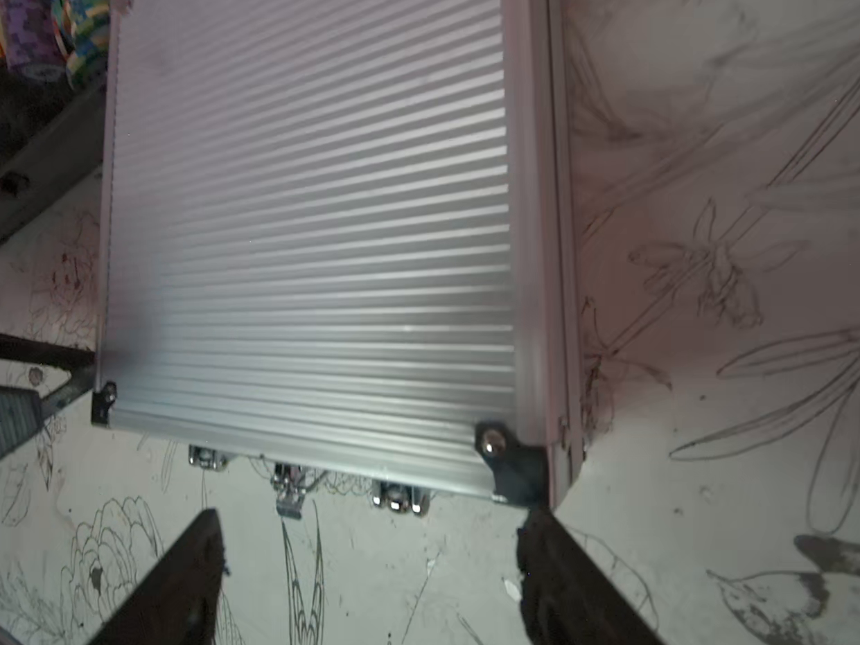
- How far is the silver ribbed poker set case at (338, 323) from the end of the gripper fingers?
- about 0.068 metres
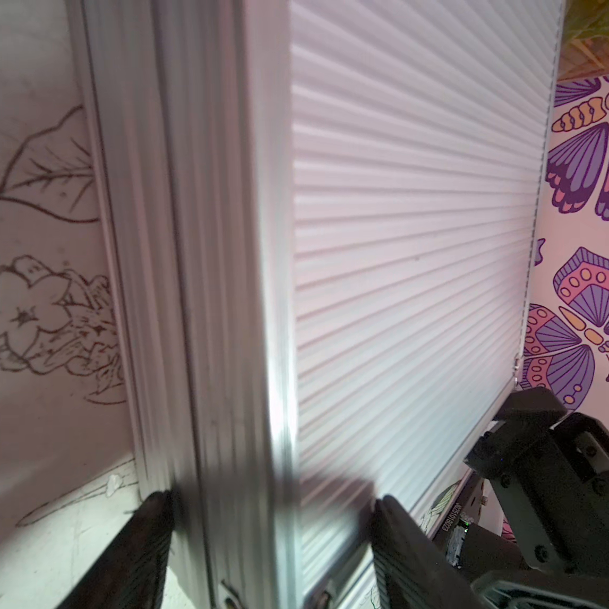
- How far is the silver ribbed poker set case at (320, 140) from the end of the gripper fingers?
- about 0.086 metres
